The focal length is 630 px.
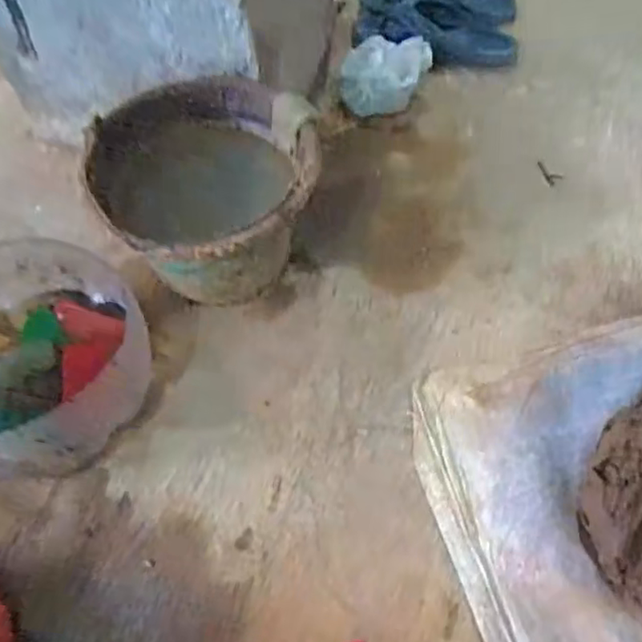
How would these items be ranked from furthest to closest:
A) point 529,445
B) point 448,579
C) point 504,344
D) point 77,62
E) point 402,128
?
1. point 402,128
2. point 77,62
3. point 504,344
4. point 529,445
5. point 448,579

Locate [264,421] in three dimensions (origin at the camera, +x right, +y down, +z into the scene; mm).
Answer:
(-61, 109, 680)

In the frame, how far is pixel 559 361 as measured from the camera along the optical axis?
0.693 m

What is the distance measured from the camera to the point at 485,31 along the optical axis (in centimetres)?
99.6

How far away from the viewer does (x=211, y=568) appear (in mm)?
602

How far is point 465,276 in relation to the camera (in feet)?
2.533

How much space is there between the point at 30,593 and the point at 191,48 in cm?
59.3

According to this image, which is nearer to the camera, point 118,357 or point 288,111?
point 118,357

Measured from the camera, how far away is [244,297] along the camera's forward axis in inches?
28.97

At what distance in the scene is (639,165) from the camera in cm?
86.0

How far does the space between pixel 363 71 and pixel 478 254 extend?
318 mm

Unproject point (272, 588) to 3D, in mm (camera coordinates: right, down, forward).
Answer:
(-45, 256, 589)

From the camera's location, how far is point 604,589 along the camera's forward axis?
0.557 meters

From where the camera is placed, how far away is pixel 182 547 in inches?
24.09

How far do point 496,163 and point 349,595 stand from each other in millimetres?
599

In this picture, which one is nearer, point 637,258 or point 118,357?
point 118,357

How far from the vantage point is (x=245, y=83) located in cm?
75.6

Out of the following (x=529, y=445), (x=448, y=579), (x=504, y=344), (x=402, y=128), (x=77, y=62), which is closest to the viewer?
(x=448, y=579)

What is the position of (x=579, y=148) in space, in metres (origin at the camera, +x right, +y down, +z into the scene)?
(0.355, -0.235, 0.873)

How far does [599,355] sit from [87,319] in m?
0.577

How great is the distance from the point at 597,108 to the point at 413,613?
0.726 m

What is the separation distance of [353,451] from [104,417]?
0.824 feet

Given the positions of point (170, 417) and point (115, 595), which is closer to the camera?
point (115, 595)
